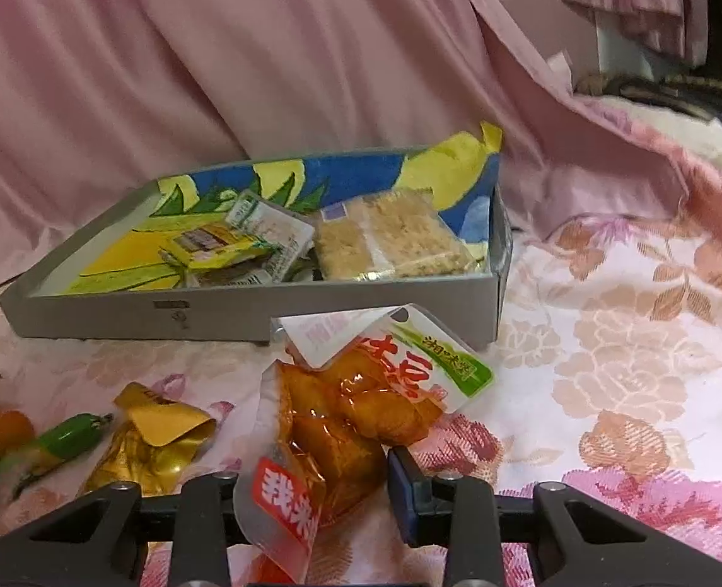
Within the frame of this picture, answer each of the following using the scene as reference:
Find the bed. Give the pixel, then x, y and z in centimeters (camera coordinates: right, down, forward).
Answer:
(648, 388), at (13.2, 4.0, 18.4)

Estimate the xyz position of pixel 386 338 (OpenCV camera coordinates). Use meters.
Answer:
(0.008, 0.013, 0.140)

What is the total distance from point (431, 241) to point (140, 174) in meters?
0.369

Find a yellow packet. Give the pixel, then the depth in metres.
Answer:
(213, 246), 0.289 metres

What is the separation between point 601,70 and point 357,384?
0.679 meters

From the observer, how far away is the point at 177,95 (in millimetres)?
443

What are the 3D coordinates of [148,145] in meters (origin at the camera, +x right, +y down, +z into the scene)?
(-0.227, -0.167, 0.459)

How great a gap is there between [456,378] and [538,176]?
0.977 ft

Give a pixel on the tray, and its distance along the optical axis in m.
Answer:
[257,313], 0.230 m

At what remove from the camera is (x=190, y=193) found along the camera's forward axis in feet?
1.548

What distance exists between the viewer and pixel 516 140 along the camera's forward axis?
1.246 feet

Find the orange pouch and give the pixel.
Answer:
[364, 407]

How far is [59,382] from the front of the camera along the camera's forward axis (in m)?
0.242

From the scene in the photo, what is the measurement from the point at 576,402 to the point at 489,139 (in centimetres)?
26.4

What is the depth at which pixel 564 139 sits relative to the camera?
0.353 meters

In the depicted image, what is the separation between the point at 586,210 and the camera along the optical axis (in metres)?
0.297

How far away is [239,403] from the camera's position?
21.0cm

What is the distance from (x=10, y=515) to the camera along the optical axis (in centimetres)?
16.0

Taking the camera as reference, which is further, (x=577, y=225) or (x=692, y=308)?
(x=577, y=225)

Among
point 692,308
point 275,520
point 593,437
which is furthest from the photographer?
point 692,308

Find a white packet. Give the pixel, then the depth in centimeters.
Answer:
(270, 224), 31.8 centimeters

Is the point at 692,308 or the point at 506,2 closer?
the point at 692,308
